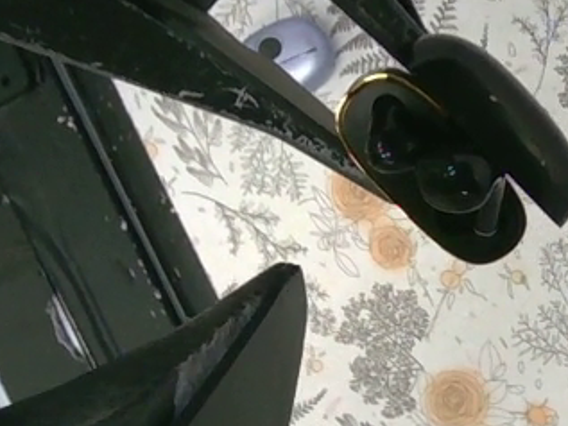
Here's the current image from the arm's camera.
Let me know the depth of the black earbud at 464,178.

16.8 cm

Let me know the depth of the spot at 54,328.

54.4 cm

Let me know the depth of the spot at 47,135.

53.9 cm

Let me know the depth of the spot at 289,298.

14.0 cm

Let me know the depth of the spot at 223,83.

17.7 cm

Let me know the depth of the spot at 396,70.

17.3 cm

